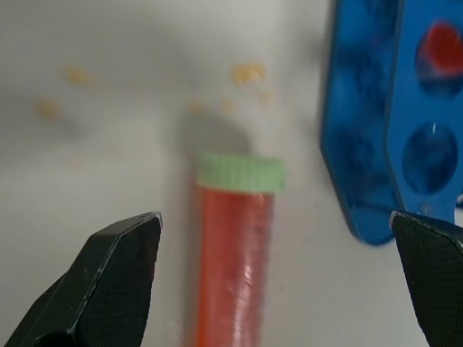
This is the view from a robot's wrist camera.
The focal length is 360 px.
The real-world length of the green cap @ (237,173) comes to approximately three centimetres.
From the viewpoint of this photo, the green cap @ (237,173) is thirteen centimetres away.
